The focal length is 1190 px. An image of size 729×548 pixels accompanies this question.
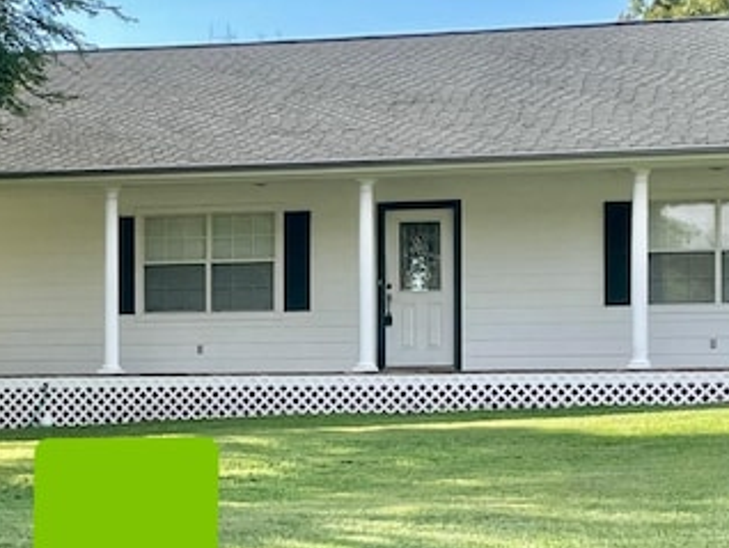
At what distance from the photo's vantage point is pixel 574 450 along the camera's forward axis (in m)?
9.92

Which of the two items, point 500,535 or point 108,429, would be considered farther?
point 108,429

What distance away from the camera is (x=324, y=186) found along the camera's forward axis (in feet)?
50.1

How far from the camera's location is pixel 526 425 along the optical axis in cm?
1166

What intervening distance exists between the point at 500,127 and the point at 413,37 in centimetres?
430

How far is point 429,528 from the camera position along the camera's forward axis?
6.47 m

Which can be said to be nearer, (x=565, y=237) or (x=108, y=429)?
(x=108, y=429)

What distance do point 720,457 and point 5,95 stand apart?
7417 mm

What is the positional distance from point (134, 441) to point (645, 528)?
516cm

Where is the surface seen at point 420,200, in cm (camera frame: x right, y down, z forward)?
(70, -92, 1541)

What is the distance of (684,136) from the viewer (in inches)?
559

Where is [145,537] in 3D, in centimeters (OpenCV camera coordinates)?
(-31, 37, 165)

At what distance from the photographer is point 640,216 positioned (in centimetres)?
1414

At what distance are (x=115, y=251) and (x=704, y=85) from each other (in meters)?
7.73

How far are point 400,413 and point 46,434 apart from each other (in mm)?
3961

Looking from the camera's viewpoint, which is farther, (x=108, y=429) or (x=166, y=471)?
(x=108, y=429)

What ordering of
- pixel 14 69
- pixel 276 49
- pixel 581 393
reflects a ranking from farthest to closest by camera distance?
pixel 276 49 > pixel 581 393 > pixel 14 69

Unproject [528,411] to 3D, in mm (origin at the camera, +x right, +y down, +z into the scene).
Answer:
(1805, 1532, 13361)

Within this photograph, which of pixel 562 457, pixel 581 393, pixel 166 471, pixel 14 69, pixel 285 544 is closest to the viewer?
pixel 166 471

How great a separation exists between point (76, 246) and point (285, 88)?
3.68 metres

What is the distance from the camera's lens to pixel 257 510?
7398 millimetres

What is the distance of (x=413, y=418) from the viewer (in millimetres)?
12943

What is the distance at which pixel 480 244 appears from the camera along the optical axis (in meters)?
15.3
